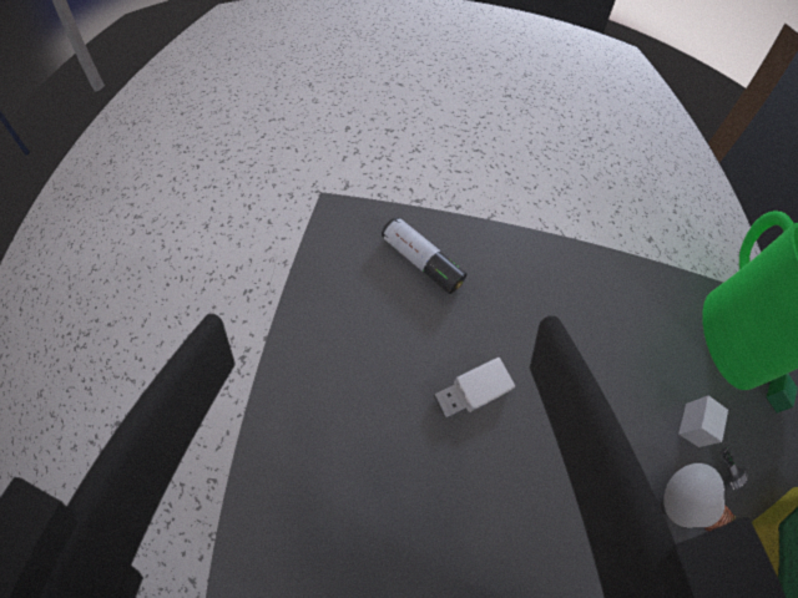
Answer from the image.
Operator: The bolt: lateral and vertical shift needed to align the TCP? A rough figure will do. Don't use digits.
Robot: right eight inches; down four inches
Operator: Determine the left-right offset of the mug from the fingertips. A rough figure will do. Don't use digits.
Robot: right eight inches
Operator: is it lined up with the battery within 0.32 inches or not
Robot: no
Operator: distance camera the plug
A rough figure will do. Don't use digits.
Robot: six inches
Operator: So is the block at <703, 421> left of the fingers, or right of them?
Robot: right
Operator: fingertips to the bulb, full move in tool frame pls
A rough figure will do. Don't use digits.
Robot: right six inches; down three inches; back one inch
